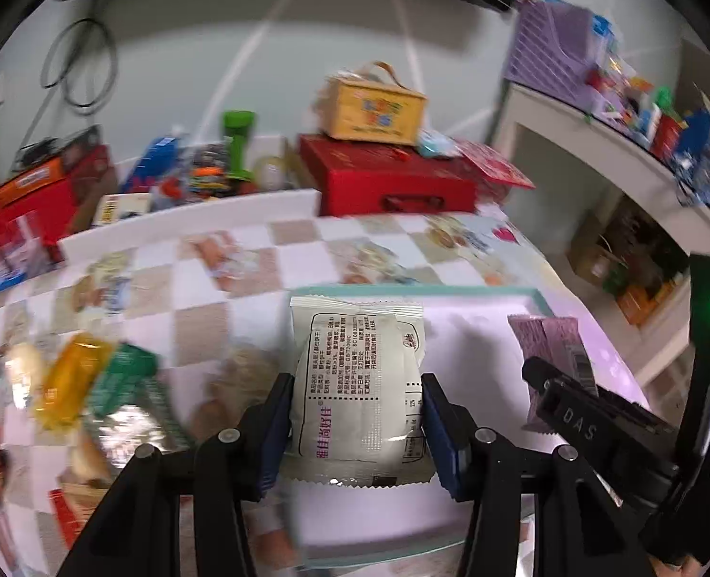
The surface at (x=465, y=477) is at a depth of 61 mm.
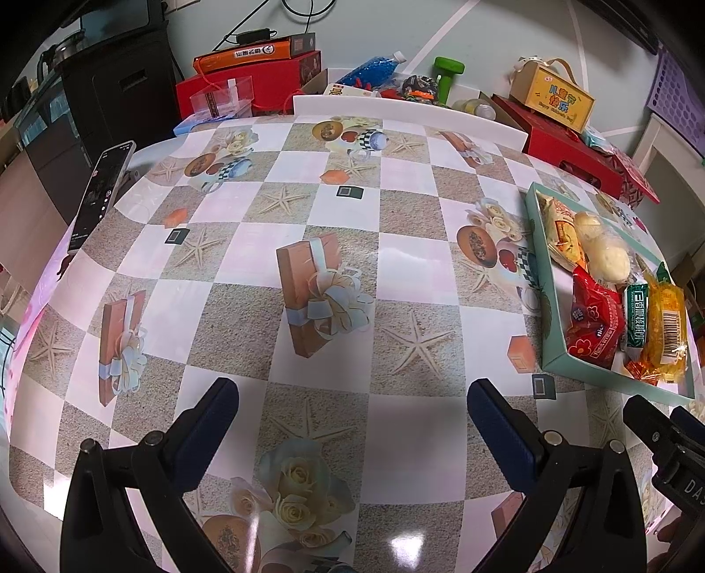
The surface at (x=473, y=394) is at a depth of 101 mm.
